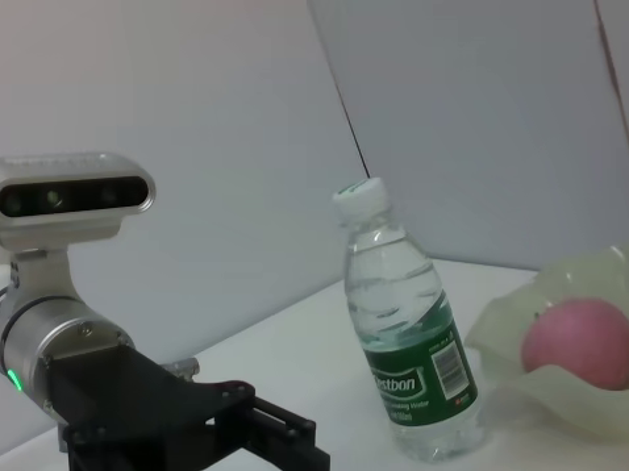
Find the depth of the bottle. In centimetres, please.
Answer: 47.7 centimeters.
What's the real length of the bottle, longest dimension? In centimetres, please.
Answer: 17.9 centimeters.
What width must the gripper clear to close on the bottle? In centimetres, please.
Answer: 5.8 centimeters.
For this image, determine the depth of the pink peach. In centimetres, please.
Answer: 47.9 centimeters.
